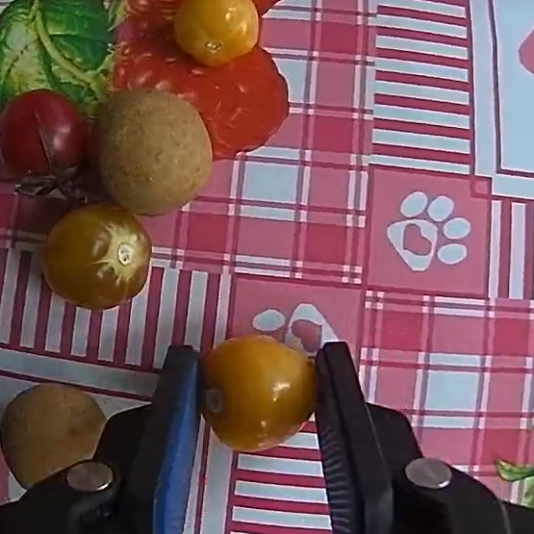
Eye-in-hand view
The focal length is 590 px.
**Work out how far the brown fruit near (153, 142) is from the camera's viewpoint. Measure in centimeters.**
The estimated depth of the brown fruit near (153, 142) from the camera is 11.4 cm.

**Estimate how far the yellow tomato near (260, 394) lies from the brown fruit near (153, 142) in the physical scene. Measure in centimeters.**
Straight-line distance, the brown fruit near (153, 142) to the yellow tomato near (260, 394): 5.3 cm.

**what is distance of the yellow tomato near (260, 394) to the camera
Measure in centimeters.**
From where the picture was taken, the yellow tomato near (260, 394) is about 10.9 cm away.

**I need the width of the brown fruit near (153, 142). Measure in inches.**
A gripper closing on the brown fruit near (153, 142) needs an opening of about 0.9 in.

